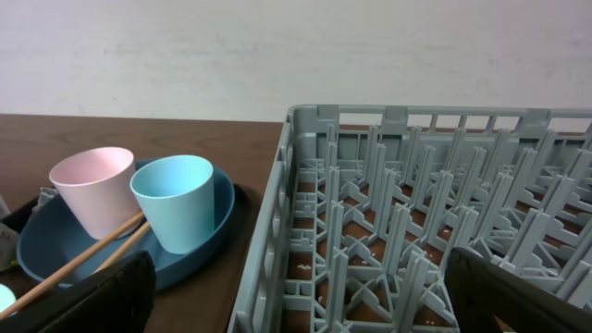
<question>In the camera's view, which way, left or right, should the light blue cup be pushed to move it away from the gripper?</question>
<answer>Left</answer>
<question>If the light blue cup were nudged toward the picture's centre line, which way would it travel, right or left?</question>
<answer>Right</answer>
